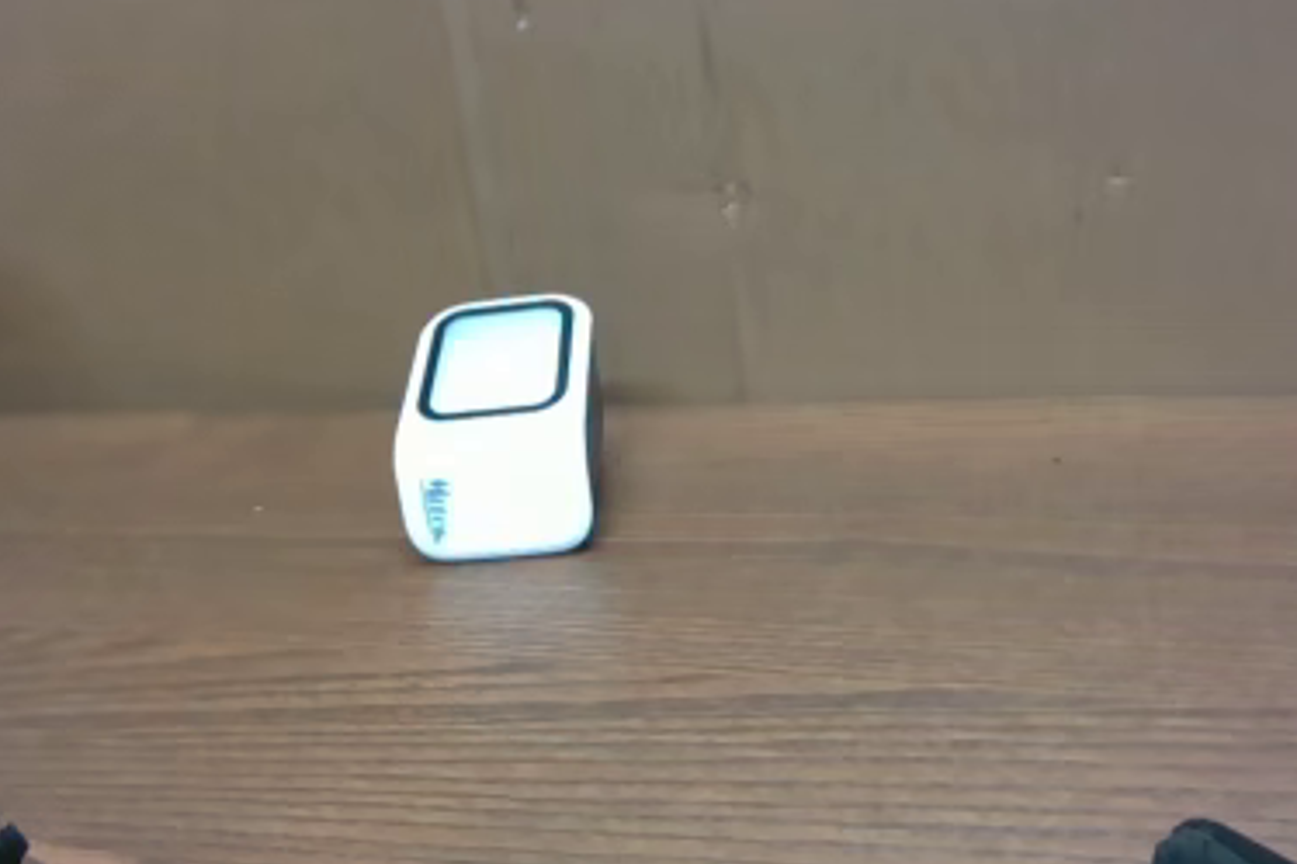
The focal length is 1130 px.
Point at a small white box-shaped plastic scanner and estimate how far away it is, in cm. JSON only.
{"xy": [501, 414], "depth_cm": 51.8}
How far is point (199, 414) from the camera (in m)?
0.776
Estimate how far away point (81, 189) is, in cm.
74.6
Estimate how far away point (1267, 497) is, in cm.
47.6
